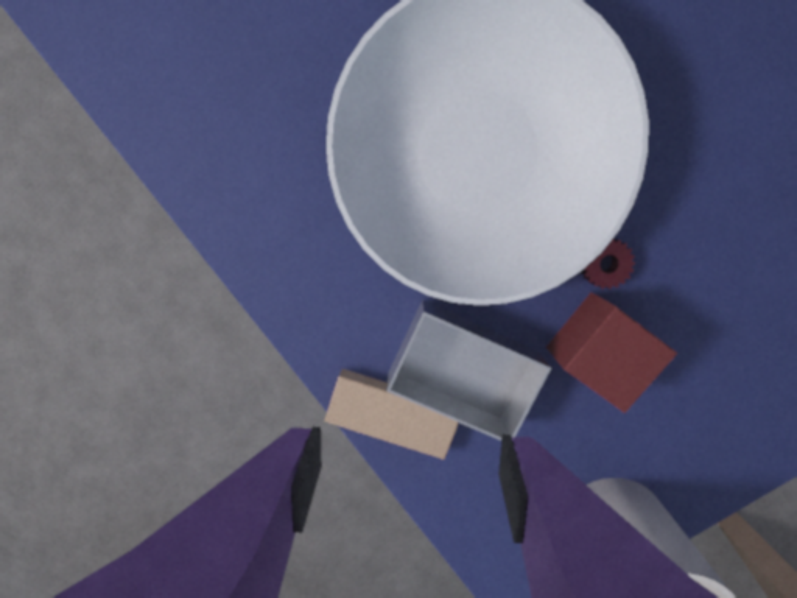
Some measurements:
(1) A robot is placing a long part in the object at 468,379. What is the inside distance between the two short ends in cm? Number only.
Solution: 8
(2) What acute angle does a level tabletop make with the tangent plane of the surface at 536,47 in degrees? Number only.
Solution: 41
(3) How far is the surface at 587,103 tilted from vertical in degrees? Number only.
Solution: 46
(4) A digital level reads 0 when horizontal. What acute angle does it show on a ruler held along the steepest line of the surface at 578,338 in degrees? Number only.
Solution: 89
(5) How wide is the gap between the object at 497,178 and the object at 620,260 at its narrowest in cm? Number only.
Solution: 2
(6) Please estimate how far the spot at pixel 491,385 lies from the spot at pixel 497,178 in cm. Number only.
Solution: 14
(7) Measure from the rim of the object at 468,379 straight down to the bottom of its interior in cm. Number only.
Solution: 4
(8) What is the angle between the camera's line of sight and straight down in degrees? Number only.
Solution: 12
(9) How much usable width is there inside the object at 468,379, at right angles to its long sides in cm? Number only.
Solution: 5
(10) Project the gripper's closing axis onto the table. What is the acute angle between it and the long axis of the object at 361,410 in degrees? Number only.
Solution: 17
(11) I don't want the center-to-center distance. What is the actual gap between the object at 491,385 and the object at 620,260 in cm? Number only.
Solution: 6
